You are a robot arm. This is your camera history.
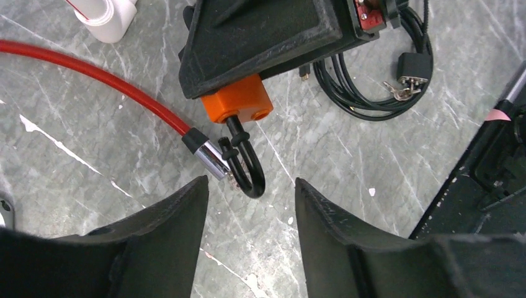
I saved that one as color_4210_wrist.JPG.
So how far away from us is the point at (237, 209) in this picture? ~11.9 inches.
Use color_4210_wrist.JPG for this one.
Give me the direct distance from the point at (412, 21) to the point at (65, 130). ~16.7 inches.
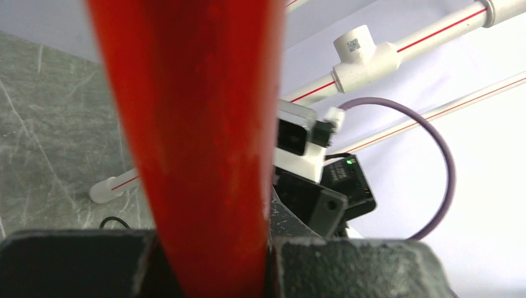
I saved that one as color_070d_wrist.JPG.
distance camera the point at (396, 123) ~31.1 inches.
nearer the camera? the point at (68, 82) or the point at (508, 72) The point at (68, 82).
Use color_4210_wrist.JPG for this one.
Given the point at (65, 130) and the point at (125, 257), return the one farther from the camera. The point at (65, 130).
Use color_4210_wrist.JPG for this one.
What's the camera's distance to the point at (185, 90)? ~5.1 inches.
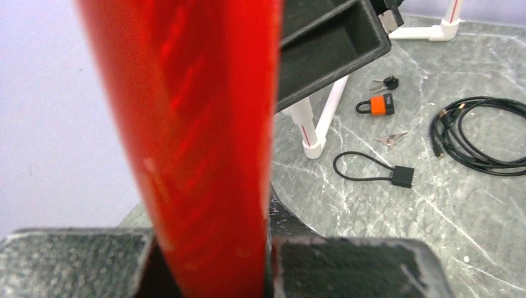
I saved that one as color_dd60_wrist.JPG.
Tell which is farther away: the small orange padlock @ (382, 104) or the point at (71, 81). The small orange padlock @ (382, 104).
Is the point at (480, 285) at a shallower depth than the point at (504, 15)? Yep.
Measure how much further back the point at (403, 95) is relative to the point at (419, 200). ~4.8 inches.
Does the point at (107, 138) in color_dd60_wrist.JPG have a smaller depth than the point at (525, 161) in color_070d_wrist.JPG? Yep.
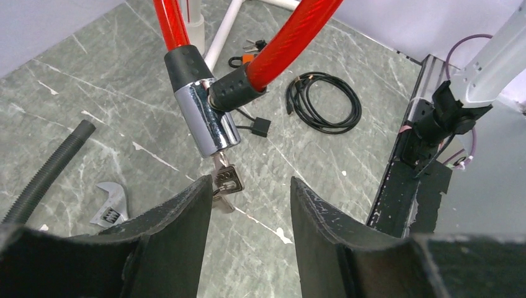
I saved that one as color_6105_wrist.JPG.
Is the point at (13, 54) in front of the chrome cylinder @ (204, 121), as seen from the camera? Nope.
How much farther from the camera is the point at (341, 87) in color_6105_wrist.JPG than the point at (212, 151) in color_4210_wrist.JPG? 13.4 inches.
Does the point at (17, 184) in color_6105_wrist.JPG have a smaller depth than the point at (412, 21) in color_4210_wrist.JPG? Nope.
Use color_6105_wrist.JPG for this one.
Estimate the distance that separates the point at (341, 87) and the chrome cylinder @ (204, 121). ~21.4 inches.
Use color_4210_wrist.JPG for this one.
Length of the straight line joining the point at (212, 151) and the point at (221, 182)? ~1.6 inches.
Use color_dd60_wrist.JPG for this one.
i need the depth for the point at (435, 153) ~18.4 inches.
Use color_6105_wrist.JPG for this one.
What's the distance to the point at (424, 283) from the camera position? ~1.3 inches.
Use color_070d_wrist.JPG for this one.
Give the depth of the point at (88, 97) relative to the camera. ~20.3 inches.
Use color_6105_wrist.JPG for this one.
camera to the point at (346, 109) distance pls ~23.6 inches.
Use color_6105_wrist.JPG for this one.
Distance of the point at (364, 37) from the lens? ~28.9 inches.
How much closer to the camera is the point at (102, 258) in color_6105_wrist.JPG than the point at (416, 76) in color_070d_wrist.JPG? 28.9 inches.
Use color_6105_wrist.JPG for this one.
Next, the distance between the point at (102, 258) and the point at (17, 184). ~20.0 inches.
